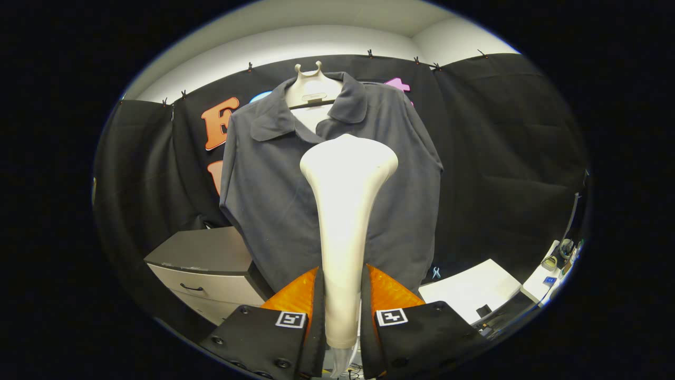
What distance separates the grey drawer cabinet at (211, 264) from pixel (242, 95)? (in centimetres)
around 104.7 cm
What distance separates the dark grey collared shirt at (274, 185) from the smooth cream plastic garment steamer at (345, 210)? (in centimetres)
around 22.8 cm
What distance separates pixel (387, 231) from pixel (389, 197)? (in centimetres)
around 8.4 cm
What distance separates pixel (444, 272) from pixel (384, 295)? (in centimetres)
around 163.9 cm
